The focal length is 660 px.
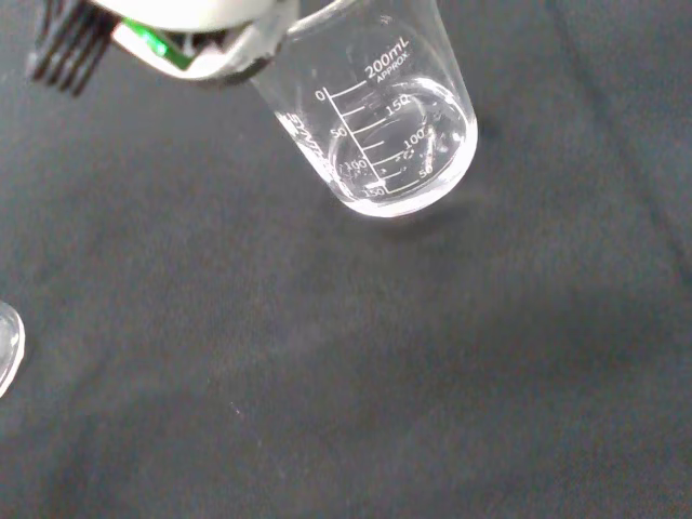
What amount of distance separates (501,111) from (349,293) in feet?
0.304

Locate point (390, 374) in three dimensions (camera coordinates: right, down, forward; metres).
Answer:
(0.014, 0.038, 0.221)

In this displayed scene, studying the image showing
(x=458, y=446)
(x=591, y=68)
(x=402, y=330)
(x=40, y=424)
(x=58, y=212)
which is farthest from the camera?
(x=58, y=212)

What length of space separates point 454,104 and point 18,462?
0.725 feet

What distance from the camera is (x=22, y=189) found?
367mm

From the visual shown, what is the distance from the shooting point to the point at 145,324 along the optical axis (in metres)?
0.279

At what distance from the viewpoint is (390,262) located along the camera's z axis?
24.4cm

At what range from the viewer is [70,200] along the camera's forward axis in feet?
1.127

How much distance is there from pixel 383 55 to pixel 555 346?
4.01 inches

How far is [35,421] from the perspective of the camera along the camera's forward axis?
0.277 metres

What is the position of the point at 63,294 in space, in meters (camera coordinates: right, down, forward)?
(-0.133, 0.016, 0.309)

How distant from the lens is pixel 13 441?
276 millimetres

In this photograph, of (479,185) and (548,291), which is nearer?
(548,291)

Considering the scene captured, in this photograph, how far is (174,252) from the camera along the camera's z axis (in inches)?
11.56

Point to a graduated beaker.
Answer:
(382, 121)

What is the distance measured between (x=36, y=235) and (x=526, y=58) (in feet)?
0.826

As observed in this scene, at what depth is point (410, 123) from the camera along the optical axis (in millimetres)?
216

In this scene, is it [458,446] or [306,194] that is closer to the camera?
[458,446]
